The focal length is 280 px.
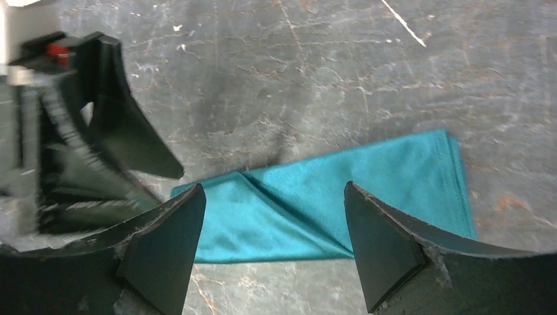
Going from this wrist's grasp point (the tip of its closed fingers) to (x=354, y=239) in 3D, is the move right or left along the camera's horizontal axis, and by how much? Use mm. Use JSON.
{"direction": "right", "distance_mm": 37}

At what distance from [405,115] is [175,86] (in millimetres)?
238

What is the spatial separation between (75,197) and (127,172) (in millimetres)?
33

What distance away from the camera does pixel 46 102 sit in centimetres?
13.4

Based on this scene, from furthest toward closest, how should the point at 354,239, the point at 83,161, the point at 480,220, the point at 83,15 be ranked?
1. the point at 83,15
2. the point at 480,220
3. the point at 83,161
4. the point at 354,239

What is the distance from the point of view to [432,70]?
224mm

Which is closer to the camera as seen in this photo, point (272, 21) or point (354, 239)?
point (354, 239)

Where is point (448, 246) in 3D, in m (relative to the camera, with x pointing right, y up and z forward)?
(0.043, -0.022, 0.071)

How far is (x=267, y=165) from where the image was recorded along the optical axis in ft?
0.893

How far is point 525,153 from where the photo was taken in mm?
201

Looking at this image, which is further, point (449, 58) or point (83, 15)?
point (83, 15)

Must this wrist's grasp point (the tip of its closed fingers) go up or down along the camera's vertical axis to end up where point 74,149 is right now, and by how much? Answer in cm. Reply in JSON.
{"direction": "up", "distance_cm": 2.1}

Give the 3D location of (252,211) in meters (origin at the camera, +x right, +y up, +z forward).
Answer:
(-0.023, -0.049, 0.262)

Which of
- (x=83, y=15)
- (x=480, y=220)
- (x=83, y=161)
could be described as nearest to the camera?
(x=83, y=161)

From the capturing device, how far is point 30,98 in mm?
131

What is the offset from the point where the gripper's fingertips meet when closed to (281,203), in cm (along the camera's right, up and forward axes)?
(0.6, -2.4, 10.8)

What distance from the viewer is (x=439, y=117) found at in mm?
221

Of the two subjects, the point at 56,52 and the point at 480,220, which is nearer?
the point at 56,52

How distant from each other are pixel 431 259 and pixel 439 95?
7.68 inches

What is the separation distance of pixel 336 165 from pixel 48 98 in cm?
19.8

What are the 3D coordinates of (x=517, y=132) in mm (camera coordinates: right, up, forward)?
(174, 19, 203)

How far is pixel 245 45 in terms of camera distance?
11.24 inches

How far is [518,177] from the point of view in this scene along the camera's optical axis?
0.662 feet

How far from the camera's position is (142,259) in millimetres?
81

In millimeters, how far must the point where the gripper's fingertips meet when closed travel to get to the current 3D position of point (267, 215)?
112

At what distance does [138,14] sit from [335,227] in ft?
1.096

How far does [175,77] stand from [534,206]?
0.341 m
